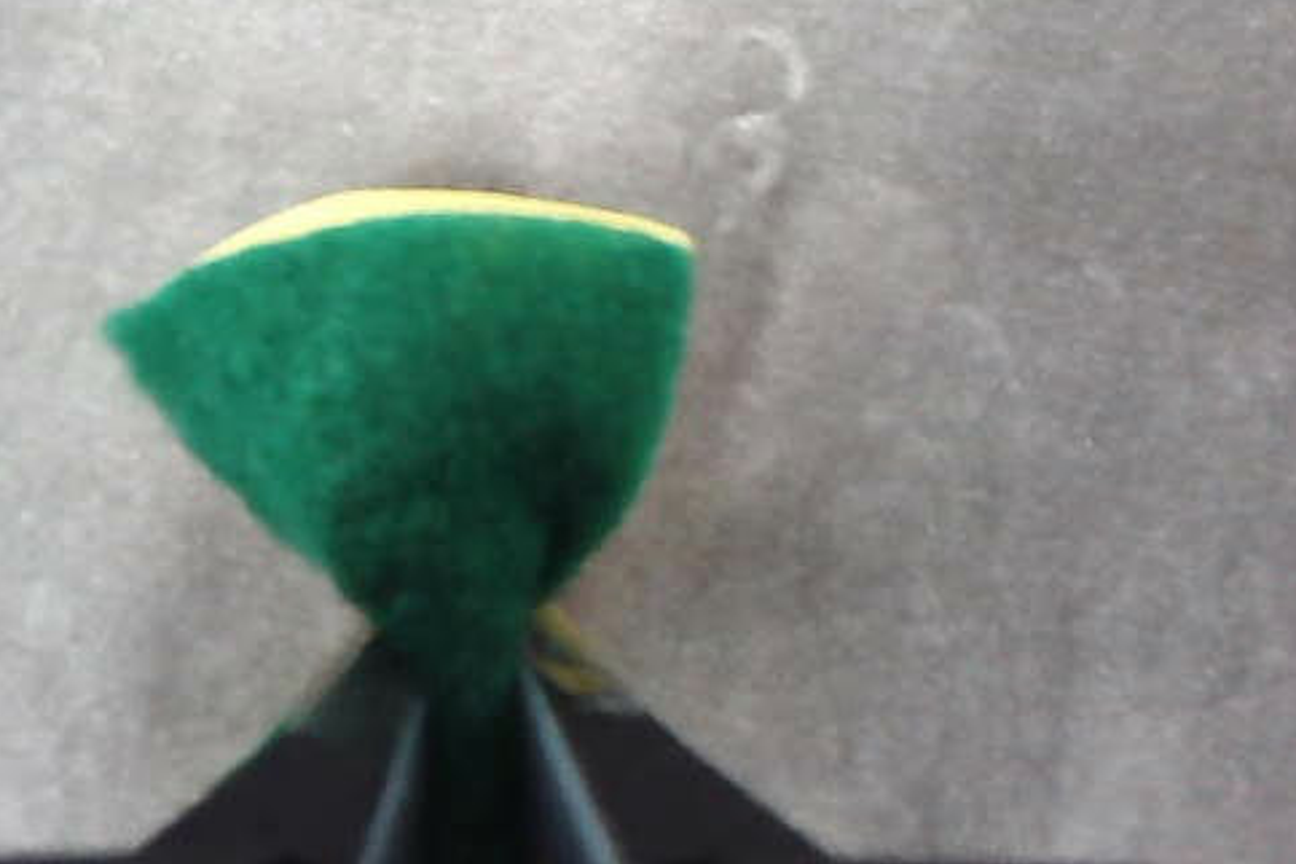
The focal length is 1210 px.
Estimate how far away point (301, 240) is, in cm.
12.3
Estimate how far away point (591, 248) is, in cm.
12.3
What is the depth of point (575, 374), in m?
0.119
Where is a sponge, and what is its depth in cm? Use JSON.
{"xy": [425, 379], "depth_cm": 11.5}
